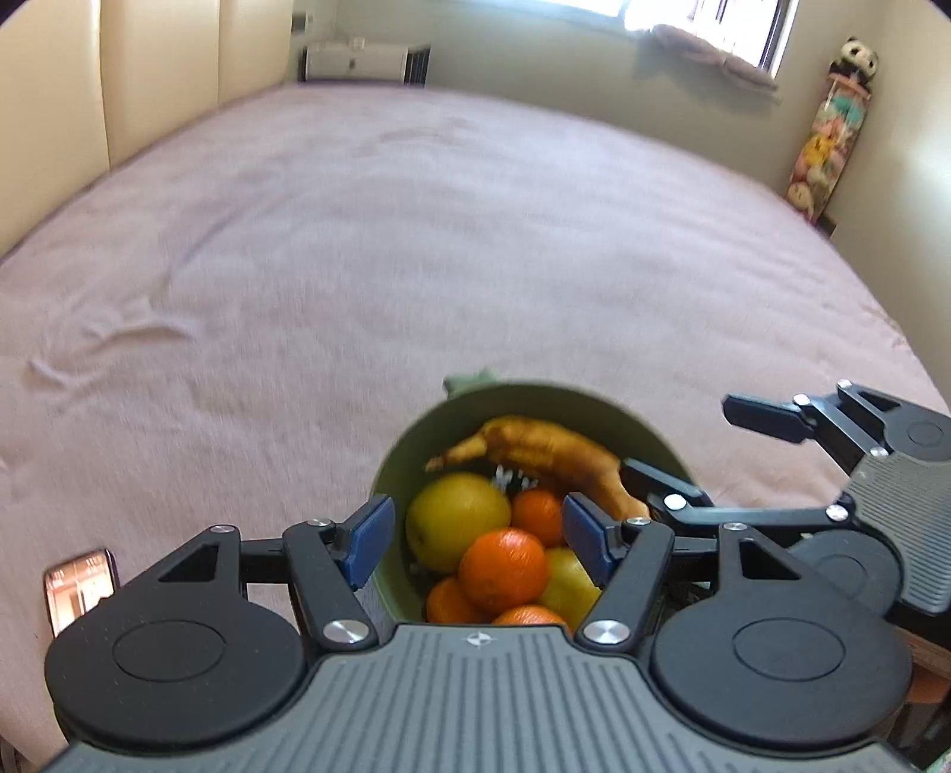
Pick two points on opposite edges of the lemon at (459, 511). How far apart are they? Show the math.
Actual size ≈ 6.3 cm
Endpoints: (412, 552), (492, 484)
Size in pixels = √((492 - 412)² + (552 - 484)²) = 105 px
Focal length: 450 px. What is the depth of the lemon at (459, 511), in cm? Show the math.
Depth = focal length · actual size / size in pixels = 450 · 6.3 / 105 = 27.0 cm
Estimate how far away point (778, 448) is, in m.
0.392
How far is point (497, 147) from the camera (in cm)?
86.4
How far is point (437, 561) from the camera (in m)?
0.244
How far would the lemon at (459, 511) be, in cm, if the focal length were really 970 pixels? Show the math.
Depth = focal length · actual size / size in pixels = 970 · 6.3 / 105 = 58.2 cm
